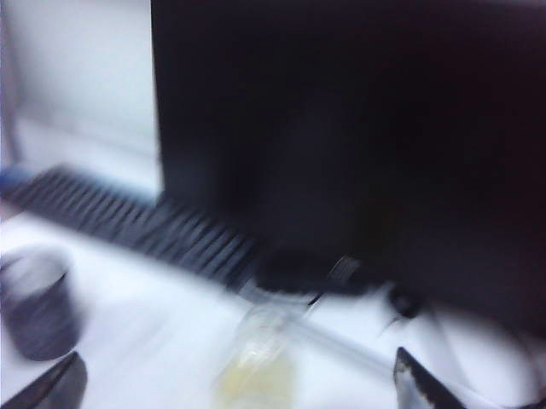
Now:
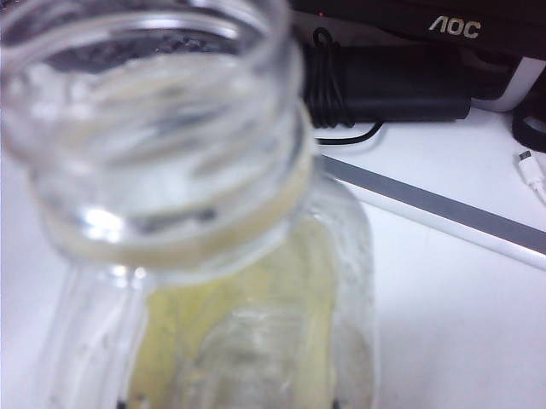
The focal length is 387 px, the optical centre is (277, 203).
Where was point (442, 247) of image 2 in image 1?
[347, 379]
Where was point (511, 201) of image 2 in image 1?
[385, 356]
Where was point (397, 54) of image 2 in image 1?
[332, 266]
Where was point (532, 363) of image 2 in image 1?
out of view
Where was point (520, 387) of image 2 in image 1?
out of view
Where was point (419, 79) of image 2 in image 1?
[342, 282]
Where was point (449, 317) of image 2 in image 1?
out of view
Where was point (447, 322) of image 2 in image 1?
out of view
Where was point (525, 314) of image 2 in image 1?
out of view
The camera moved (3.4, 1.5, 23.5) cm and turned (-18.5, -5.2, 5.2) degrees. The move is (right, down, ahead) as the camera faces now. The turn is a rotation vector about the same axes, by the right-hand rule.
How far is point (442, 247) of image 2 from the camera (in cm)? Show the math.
Same point in image 1: (347, 379)
Lens distortion: small
Without the rotation = (347, 379) rotated by (18.5, 5.2, -5.2) degrees = (386, 238)
Parallax in x = 386 - 442 = -56 px
Pixels from centre = 386 - 277 = 109 px
Depth = (focal length * move right - pixels from centre * move ahead) / parallax = (387 * 3.4 - 109 * 23.5) / (-56) = (1315.8 - 2561.5) / (-56) = -1245.7 / (-56) = 22.2 cm
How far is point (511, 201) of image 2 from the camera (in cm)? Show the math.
Same point in image 1: (385, 356)
Lens distortion: small
Without the rotation = (385, 356) rotated by (18.5, 5.2, -5.2) degrees = (423, 215)
Parallax in x = 423 - 511 = -88 px
Pixels from centre = 423 - 277 = 146 px
Depth = (focal length * move right - pixels from centre * move ahead) / parallax = (387 * 3.4 - 146 * 23.5) / (-88) = (1315.8 - 3431) / (-88) = -2115.2 / (-88) = 24.0 cm
